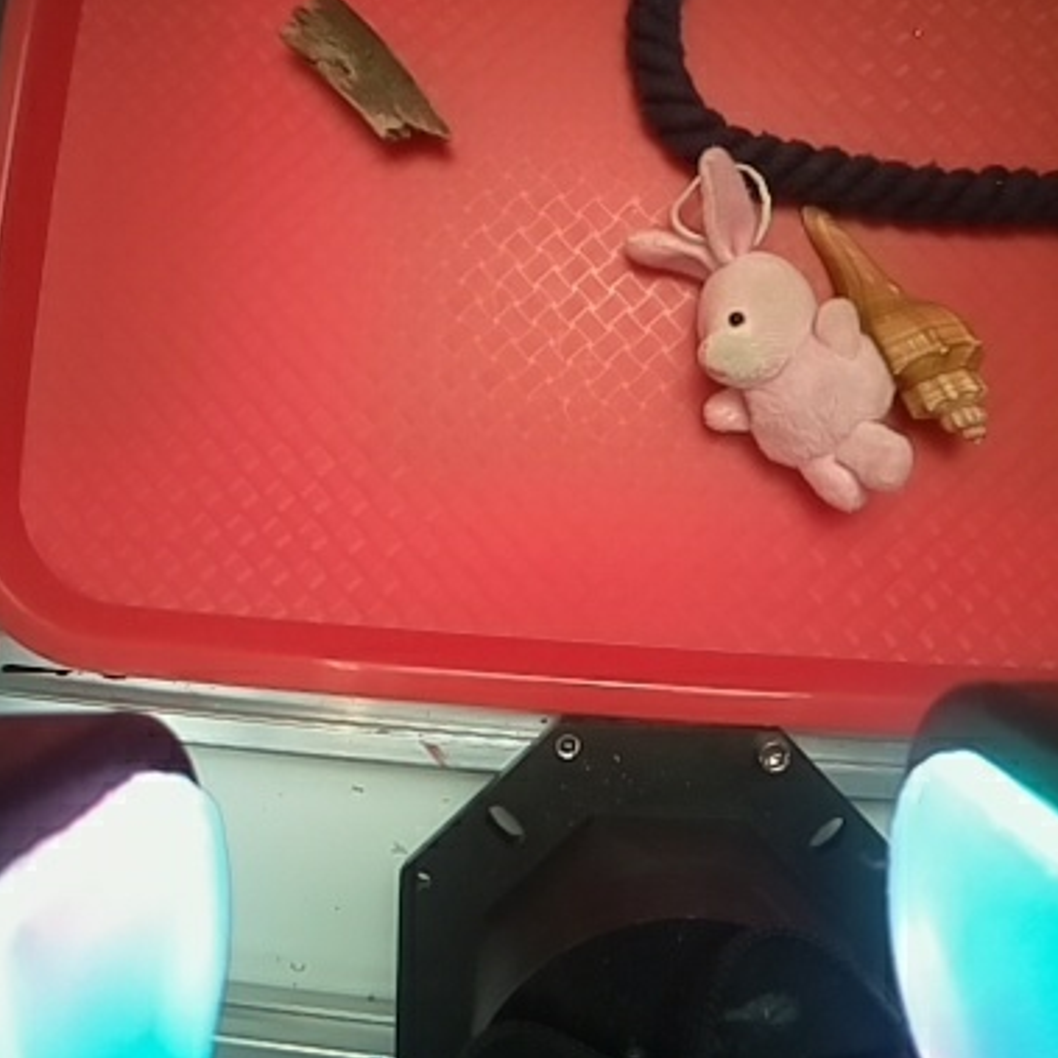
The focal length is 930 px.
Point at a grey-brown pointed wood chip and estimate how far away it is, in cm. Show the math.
Position in the image: (367, 62)
Opposite edges: (344, 99), (392, 53)
Apparent span = √((392 − 344)² + (99 − 53)²) = 66 px
Physical span ≈ 2.1 cm
Depth = focal length × physical span / apparent span = 930 × 2.1 / 66 = 29.6 cm
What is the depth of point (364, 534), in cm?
27.5
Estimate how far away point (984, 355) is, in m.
0.255
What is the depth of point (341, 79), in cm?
27.8
